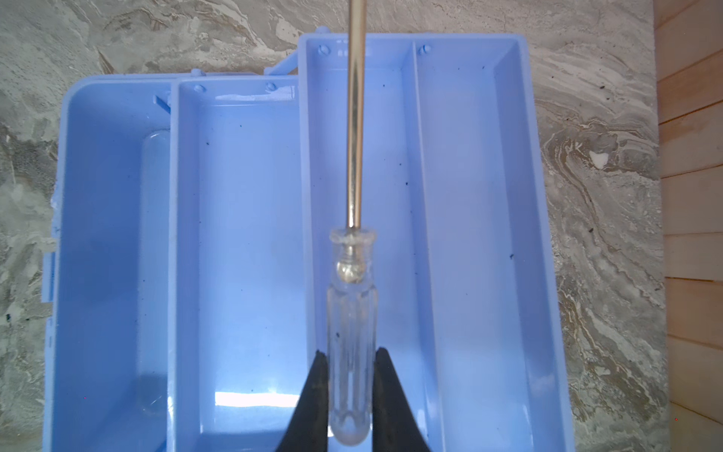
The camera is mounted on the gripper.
[INFO] the spot at pixel x=129, y=313 camera depth: 22.6 cm
[INFO] deeper of the spot at pixel x=641, y=23 and the spot at pixel x=486, y=365: The spot at pixel x=641, y=23
[INFO] estimated depth of the spot at pixel x=130, y=408: 22.0 cm
[INFO] camera range gap the spot at pixel x=212, y=66 over the spot at pixel x=231, y=231: 9.3 cm
[INFO] the spot at pixel x=498, y=422 depth from viewpoint: 14.2 cm
[INFO] line length the spot at pixel x=130, y=408 to the spot at pixel x=129, y=313: 7.7 cm
